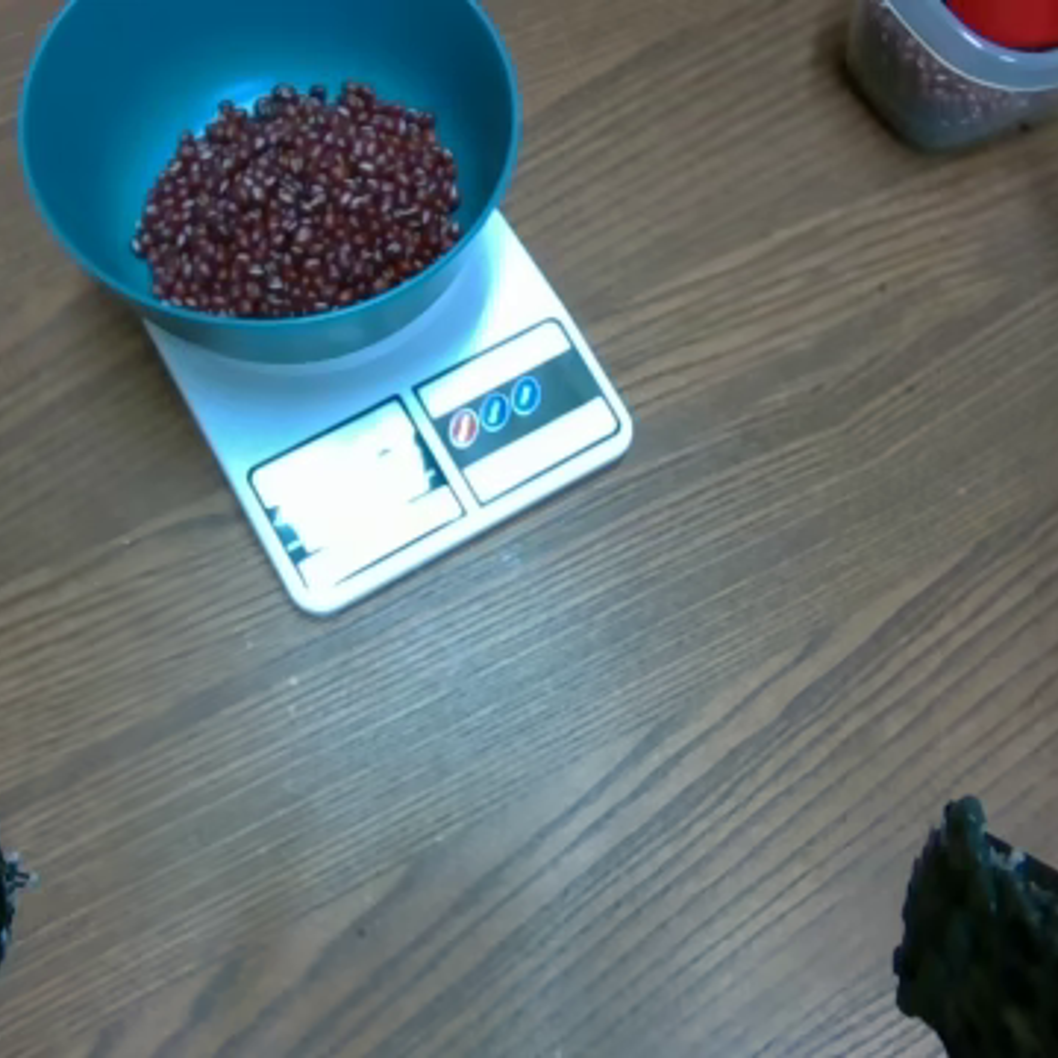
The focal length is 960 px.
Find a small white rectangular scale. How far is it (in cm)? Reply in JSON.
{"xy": [389, 445], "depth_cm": 37.3}
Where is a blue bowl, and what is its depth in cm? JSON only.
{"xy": [139, 60], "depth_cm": 35.6}
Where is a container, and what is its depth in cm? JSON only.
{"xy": [950, 86], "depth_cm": 39.9}
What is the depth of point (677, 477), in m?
0.40
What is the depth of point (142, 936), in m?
0.34
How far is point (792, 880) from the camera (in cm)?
35.0
